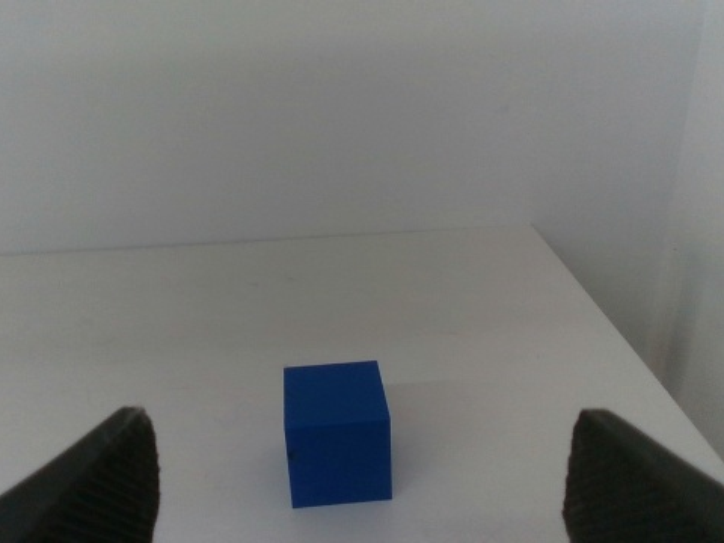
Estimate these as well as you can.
[request] how wide would u say the blue cube located at x=337, y=430 is
[reply] about 0.049 m
[request] How long is the blue cube located at x=337, y=430 in reality?
[reply] about 0.069 m
[request] Give me the depth of the blue cube located at x=337, y=430.
[reply] about 0.314 m
